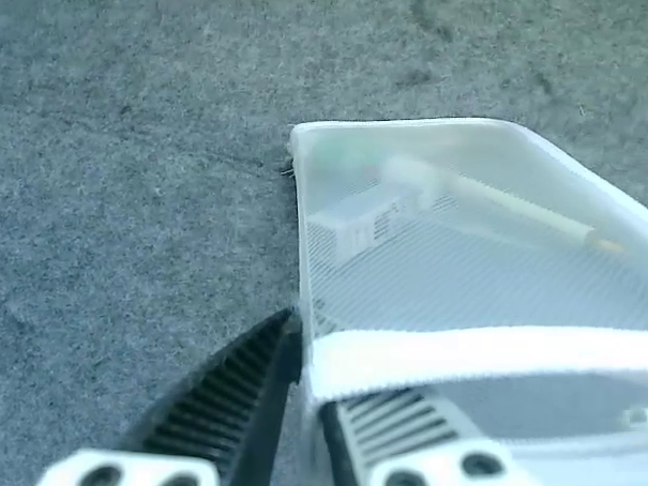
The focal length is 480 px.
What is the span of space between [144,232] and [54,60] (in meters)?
0.126

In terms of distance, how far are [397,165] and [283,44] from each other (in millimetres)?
105

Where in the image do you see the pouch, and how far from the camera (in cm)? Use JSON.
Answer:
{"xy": [461, 259], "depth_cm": 24.6}

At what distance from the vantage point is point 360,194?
0.251m

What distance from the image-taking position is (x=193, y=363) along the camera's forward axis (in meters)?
0.259

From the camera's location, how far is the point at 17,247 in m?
0.278

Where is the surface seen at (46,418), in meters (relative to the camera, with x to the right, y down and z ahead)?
(-0.149, 0.094, 0.259)

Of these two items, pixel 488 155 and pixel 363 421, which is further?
pixel 488 155

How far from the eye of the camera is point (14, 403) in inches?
10.30

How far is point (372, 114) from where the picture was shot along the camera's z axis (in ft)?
0.915

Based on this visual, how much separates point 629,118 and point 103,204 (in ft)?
0.980

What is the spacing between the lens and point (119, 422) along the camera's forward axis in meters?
0.256

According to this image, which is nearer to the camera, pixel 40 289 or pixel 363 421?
pixel 363 421

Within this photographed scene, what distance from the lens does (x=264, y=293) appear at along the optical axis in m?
0.264

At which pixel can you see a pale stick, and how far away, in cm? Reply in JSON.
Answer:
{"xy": [493, 199], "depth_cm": 25.0}

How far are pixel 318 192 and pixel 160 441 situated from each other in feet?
0.604

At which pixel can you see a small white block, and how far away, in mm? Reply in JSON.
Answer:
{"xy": [353, 219], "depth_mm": 243}

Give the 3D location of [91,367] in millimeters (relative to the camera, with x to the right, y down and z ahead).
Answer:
(-126, 68, 263)

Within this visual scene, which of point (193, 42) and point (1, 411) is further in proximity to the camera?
point (193, 42)

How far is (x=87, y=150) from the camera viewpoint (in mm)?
286
